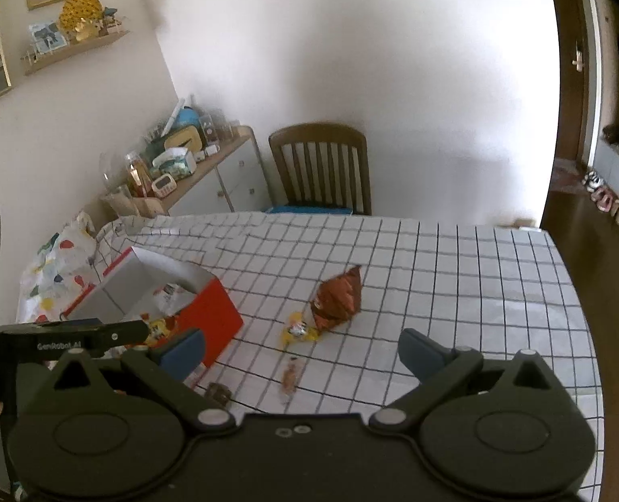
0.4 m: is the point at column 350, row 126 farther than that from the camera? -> Yes
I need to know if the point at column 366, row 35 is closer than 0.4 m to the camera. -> No
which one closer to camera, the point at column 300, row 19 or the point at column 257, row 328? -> point at column 257, row 328
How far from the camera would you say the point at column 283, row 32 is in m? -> 0.886
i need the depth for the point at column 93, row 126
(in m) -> 0.810
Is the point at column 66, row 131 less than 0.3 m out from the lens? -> No
